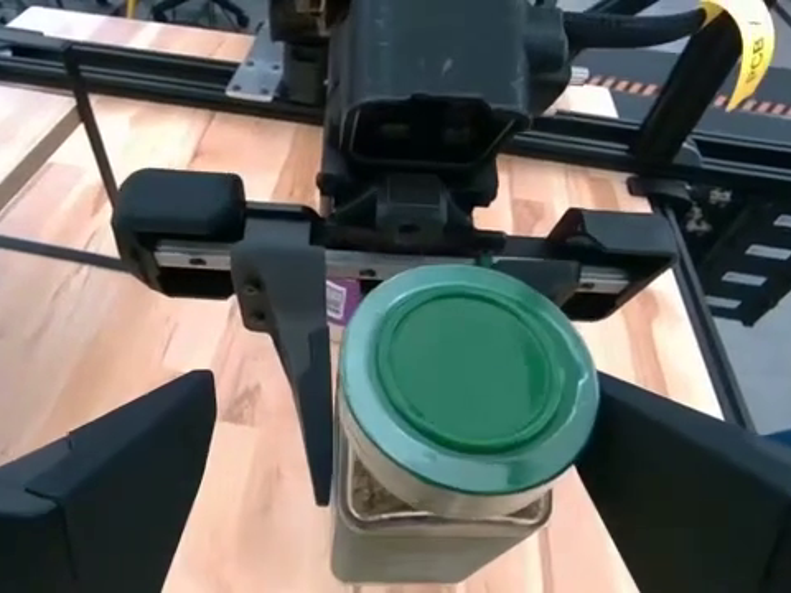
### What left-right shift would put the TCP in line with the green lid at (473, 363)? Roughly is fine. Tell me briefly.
13mm right, more or less.

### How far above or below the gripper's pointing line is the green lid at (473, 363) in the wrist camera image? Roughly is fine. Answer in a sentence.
I'd say 14mm up.

